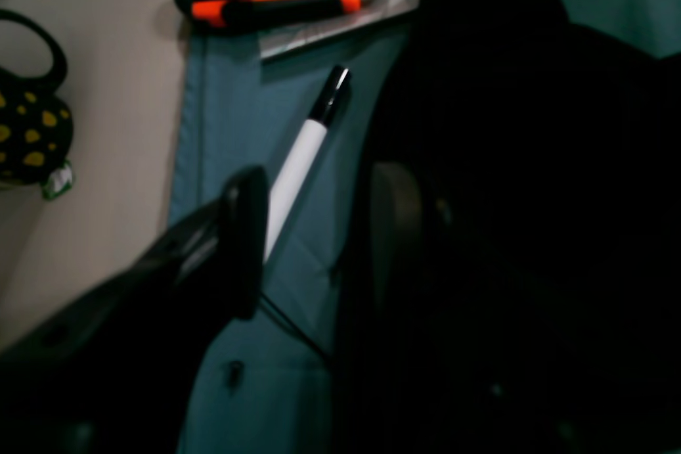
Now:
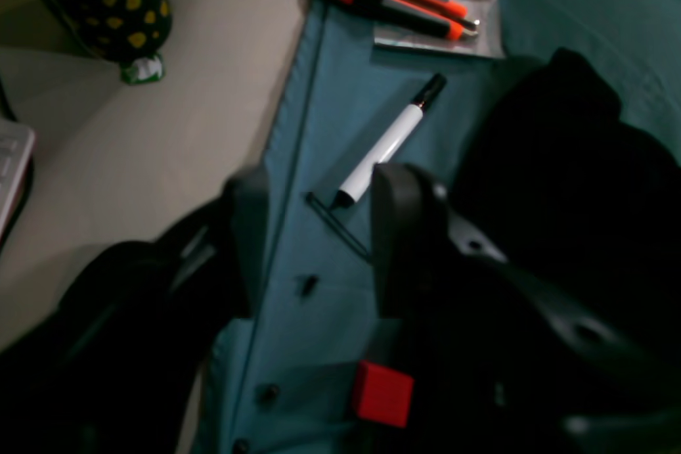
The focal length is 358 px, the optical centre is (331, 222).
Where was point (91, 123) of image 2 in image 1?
[29, 249]
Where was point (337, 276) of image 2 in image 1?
[264, 356]
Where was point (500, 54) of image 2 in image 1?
[417, 0]
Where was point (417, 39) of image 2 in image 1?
[310, 30]
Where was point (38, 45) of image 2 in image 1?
out of view
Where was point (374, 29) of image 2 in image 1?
[259, 41]
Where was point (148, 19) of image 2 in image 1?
[31, 138]
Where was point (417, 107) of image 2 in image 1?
[315, 120]
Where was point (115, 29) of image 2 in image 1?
[4, 161]
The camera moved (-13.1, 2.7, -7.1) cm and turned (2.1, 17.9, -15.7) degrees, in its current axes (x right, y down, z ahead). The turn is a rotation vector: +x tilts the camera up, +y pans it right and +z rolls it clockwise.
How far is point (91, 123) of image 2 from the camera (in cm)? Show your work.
Match in image 1: (29, 249)
Lens distortion: small
Corrected for the turn = (29, 249) rotated by (-2.1, -17.9, 15.7) degrees = (-237, 138)
Shift in x = -237 - 91 = -328 px
Pixels from centre = -237 - 331 = -568 px
Depth = (focal length × move right - pixels from centre × move ahead) / shift = (358 × (-13.1) - (-568) × (-7.1)) / (-328) = (-4689.8 - 4032.8) / (-328) = -8722.6 / (-328) = 26.6 cm
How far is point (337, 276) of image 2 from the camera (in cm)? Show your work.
Match in image 1: (264, 356)
Lens distortion: small
Corrected for the turn = (264, 356) rotated by (-2.1, -17.9, 15.7) degrees = (92, 347)
Shift in x = 92 - 337 = -245 px
Pixels from centre = 92 - 331 = -239 px
Depth = (focal length × move right - pixels from centre × move ahead) / shift = (358 × (-13.1) - (-239) × (-7.1)) / (-245) = (-4689.8 - 1696.9) / (-245) = -6386.7 / (-245) = 26.1 cm
